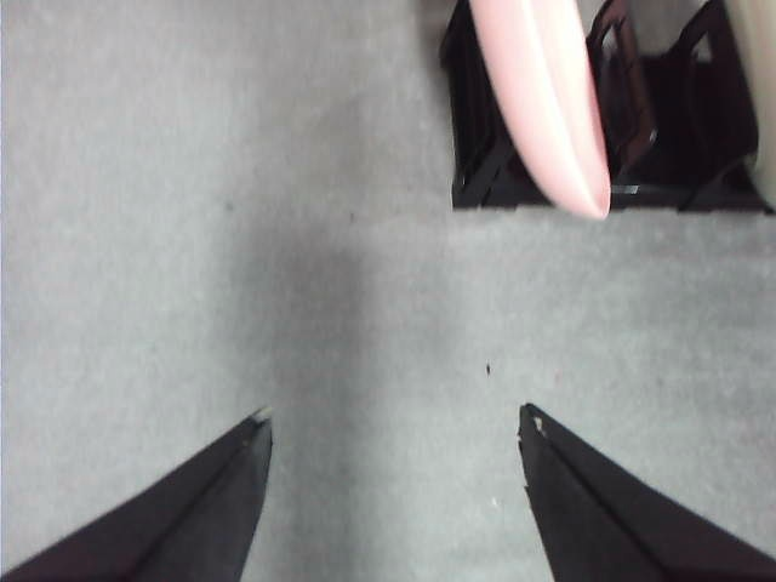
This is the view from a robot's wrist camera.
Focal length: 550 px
sideways + vertical offset from gripper axis to the pink plate at (547, 108)
1. right by 63 millimetres and down by 62 millimetres 2. left by 63 millimetres and up by 62 millimetres 3. right by 63 millimetres and up by 62 millimetres 4. left by 63 millimetres and down by 62 millimetres
-> 3
If the gripper moves 100 millimetres in the direction it points, is it still short of the pink plate at (547, 108), or not?
1. Yes 2. No
-> 1
